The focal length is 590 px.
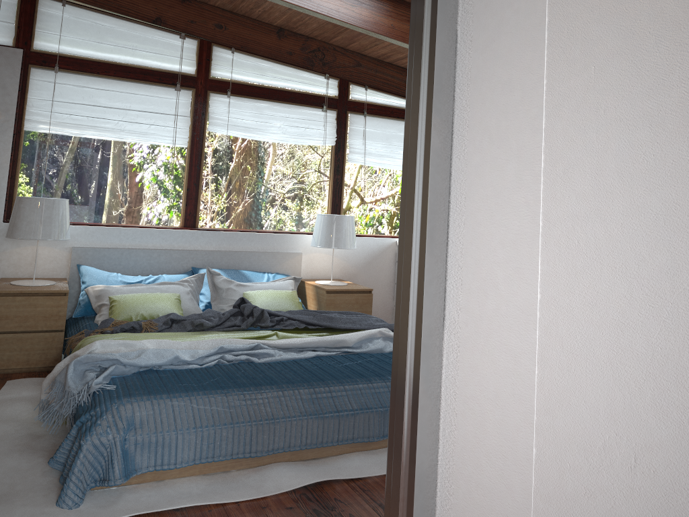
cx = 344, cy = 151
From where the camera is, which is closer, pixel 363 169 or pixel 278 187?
pixel 278 187

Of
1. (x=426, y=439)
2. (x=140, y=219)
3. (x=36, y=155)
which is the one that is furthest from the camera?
(x=140, y=219)

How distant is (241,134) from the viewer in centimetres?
519

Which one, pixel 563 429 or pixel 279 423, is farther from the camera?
pixel 279 423

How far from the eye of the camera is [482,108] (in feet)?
3.42

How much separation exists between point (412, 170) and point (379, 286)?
4.66 meters

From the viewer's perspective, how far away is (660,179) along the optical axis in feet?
2.39

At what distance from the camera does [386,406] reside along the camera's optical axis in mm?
2849

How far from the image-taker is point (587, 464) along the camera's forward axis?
0.78 metres

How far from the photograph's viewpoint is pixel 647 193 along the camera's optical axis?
0.74 metres

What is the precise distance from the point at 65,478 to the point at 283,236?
9.94 feet

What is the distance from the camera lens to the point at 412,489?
40.7 inches

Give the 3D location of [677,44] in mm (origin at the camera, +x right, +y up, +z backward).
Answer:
(411, 132, -724)

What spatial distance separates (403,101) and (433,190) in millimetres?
4956

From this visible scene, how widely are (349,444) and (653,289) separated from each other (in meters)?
2.38

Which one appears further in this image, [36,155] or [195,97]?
[195,97]

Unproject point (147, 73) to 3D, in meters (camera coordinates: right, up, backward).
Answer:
(-1.64, 0.66, -4.89)

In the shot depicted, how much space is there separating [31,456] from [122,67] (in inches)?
122

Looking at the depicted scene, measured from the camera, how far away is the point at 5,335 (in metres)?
3.67

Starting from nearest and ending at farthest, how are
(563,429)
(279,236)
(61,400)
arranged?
(563,429) < (61,400) < (279,236)

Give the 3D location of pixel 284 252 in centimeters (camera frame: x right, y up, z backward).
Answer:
(-52, -89, -516)

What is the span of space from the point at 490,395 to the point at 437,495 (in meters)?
0.25

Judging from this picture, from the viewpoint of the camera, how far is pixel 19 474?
7.66 ft
